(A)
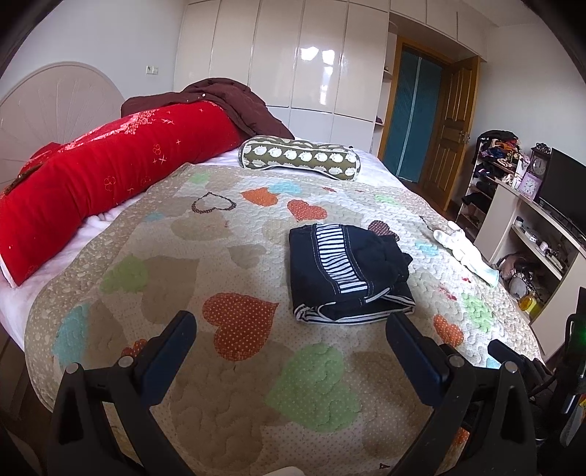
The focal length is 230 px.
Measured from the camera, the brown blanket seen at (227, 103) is 30 inches away.
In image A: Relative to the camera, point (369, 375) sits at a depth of 8 inches.
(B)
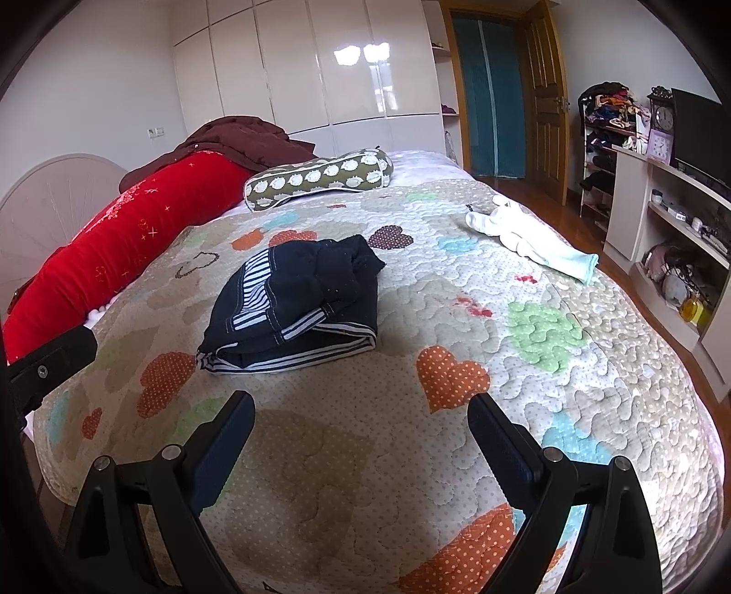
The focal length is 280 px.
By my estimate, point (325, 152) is 73 inches from the camera.
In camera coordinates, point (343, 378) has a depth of 8 inches.
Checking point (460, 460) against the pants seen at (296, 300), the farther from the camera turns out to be the pants seen at (296, 300).
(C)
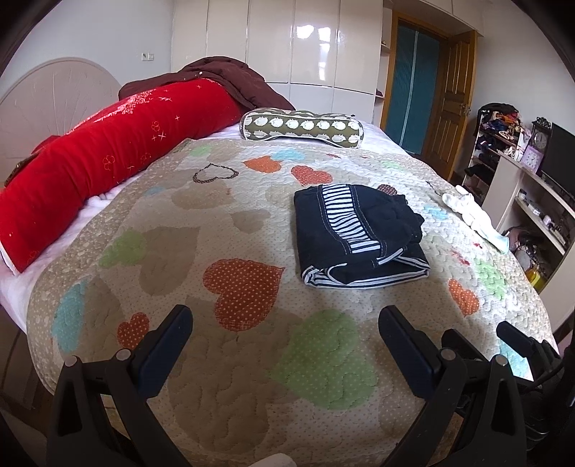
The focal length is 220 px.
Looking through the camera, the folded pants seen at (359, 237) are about 9 inches away.
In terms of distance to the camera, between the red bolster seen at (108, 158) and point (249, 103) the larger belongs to point (249, 103).
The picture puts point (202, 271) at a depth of 9 inches.
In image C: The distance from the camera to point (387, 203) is 10 inches.
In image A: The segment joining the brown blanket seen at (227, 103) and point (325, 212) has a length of 27 inches.
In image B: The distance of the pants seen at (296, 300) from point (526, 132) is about 132 inches.
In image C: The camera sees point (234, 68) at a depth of 28 inches.
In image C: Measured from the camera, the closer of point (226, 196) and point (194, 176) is point (226, 196).
